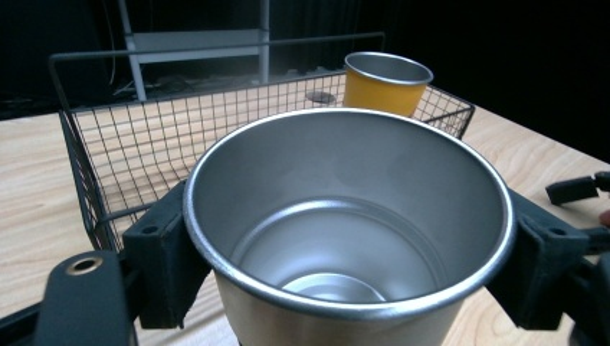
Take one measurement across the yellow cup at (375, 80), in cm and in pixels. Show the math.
Actual size ≈ 7.1 cm
Endpoints: (347, 76), (423, 89)
Apparent size = sqrt((423 - 347)^2 + (89 - 76)^2) = 77 px
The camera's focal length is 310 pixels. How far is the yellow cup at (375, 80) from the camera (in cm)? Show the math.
Depth = focal length * actual size / apparent size = 310 * 7.1 / 77 = 28.6 cm
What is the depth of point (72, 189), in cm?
28.7
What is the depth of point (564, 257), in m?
0.062
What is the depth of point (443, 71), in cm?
121.8
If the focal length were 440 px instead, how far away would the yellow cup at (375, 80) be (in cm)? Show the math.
Depth = focal length * actual size / apparent size = 440 * 7.1 / 77 = 40.6 cm
